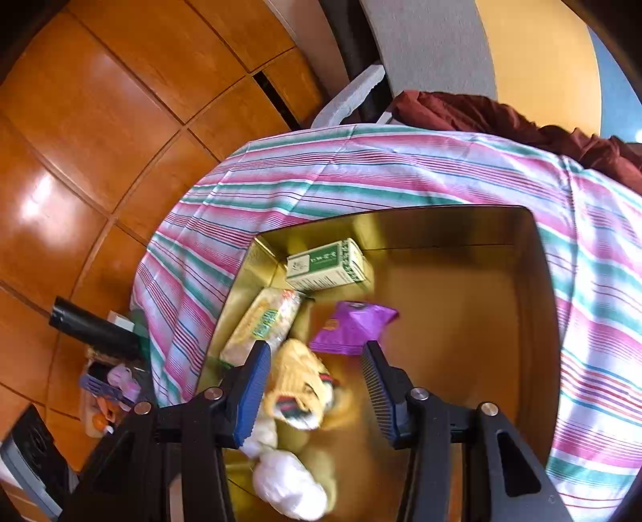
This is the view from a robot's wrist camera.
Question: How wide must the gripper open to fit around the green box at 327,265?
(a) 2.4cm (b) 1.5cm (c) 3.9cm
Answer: c

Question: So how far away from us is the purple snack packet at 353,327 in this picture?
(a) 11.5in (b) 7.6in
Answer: b

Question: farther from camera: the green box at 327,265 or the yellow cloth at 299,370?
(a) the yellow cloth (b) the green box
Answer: b

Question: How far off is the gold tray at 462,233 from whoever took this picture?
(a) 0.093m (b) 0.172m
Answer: b

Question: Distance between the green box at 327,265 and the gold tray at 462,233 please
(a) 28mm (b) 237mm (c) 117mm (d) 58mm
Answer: c

